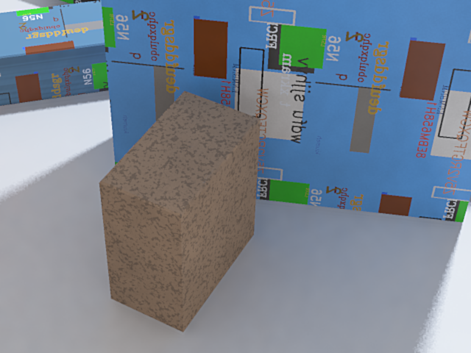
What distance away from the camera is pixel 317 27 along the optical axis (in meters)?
0.441

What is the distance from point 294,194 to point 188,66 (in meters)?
0.097

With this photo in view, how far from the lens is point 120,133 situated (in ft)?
1.650

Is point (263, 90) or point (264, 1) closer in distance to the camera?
point (264, 1)

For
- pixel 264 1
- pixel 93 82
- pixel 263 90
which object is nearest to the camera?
pixel 264 1

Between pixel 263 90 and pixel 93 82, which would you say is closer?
pixel 263 90

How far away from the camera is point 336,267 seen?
19.33 inches

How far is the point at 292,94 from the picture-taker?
47.0cm

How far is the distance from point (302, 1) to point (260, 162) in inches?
4.00

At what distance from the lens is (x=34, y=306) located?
1.538 feet

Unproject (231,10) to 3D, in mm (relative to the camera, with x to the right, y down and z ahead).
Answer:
(-2, -75, 441)

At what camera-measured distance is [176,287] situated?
438mm

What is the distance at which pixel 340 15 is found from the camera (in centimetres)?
43.4

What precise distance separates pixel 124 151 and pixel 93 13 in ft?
0.371

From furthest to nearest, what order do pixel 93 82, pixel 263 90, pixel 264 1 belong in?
pixel 93 82 > pixel 263 90 > pixel 264 1

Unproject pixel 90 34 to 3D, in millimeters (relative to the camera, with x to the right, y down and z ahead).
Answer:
(-84, -83, 566)

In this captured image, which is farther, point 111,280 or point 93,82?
point 93,82

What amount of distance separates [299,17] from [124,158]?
0.101 m

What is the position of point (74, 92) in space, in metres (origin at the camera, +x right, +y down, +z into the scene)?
(-0.096, -0.050, 0.580)

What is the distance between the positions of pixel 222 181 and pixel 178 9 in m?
0.082

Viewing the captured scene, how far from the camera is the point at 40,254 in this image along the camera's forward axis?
0.492 m

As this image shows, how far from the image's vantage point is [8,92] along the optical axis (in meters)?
0.567

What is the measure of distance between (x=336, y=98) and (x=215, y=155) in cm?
7.4
